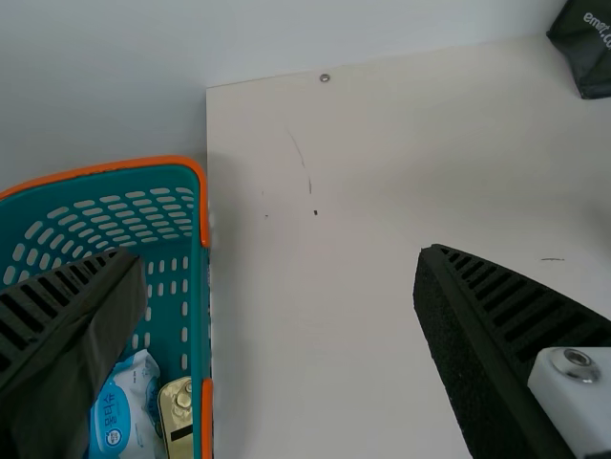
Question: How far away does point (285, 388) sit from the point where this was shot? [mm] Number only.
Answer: 362

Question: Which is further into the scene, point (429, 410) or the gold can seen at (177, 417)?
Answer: gold can seen at (177, 417)

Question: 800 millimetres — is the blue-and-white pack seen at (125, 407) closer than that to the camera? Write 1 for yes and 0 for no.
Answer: 1

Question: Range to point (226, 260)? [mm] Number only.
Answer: 422

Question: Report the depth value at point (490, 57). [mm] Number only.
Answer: 504

